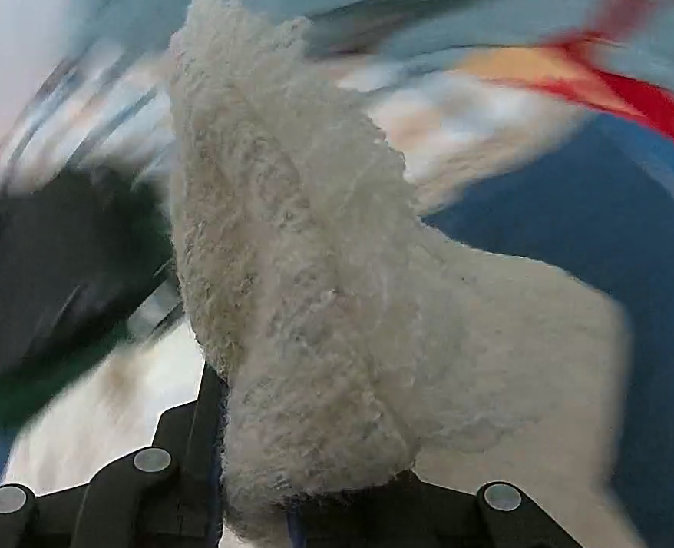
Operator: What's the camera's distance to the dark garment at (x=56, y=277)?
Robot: Roughly 41.8 cm.
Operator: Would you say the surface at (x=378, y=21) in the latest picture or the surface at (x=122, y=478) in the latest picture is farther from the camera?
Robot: The surface at (x=378, y=21) in the latest picture.
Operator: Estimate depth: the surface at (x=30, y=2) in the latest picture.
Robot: Roughly 71.7 cm.
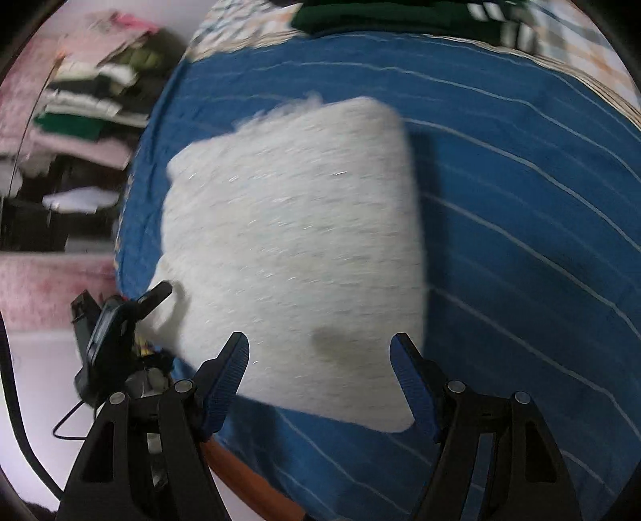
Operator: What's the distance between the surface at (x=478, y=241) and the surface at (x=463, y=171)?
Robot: Roughly 5.4 cm.
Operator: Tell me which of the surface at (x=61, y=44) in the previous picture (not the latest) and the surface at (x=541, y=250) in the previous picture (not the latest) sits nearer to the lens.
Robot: The surface at (x=541, y=250) in the previous picture (not the latest).
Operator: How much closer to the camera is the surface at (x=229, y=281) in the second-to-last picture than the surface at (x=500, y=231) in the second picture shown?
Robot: 5.3 cm.
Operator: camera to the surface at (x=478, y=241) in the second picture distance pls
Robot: Roughly 14.7 cm.
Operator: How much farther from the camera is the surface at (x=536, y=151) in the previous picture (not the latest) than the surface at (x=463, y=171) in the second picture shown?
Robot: 30.6 cm.
